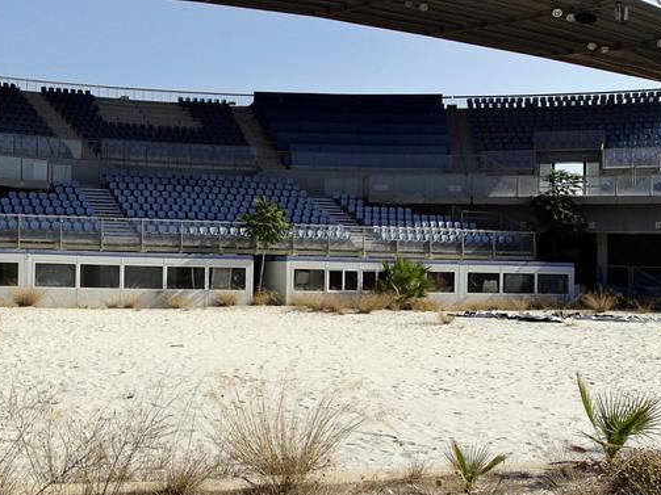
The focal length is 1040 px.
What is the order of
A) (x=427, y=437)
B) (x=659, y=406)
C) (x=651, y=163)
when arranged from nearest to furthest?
(x=427, y=437) → (x=659, y=406) → (x=651, y=163)

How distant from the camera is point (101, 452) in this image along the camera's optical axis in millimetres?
6715

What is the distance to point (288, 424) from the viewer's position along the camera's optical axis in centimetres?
1068

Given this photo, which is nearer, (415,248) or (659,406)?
(659,406)

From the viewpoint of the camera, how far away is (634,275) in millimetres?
44906

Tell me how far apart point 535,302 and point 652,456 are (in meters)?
29.8

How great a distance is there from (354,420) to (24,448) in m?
3.92

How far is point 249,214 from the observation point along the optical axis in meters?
35.9

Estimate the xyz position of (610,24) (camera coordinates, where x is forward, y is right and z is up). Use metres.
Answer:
(47.05, 11.88, 9.70)

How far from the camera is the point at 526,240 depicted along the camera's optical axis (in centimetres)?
3999

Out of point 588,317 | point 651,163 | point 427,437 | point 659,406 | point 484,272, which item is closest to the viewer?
point 427,437

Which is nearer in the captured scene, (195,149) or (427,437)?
(427,437)

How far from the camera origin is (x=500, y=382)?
15.5 metres

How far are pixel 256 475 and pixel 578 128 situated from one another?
45026 millimetres

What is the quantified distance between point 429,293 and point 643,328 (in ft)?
29.9

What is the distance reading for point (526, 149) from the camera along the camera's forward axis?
50.6 metres

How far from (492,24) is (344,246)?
668 inches

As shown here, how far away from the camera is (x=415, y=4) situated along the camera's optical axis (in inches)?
1776

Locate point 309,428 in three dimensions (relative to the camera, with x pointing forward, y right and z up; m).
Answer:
(9.52, -0.21, -1.60)

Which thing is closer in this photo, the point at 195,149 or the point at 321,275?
the point at 321,275

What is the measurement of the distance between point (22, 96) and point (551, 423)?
38.8 meters

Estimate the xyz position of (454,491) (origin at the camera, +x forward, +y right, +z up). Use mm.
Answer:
(8558, 916, -1873)

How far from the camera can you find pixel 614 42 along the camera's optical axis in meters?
51.0
